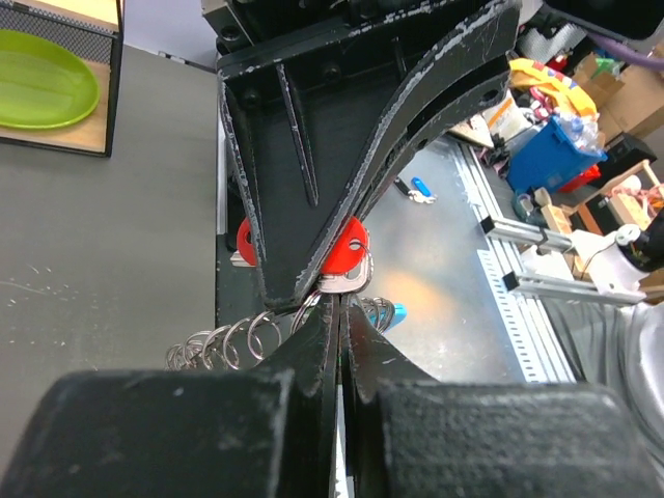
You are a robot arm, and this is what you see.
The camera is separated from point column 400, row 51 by 0.131 metres.
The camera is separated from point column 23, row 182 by 0.413 metres.
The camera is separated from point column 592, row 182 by 3.479 metres.
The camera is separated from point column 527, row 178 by 2.934 metres.
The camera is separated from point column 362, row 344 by 0.093 metres.
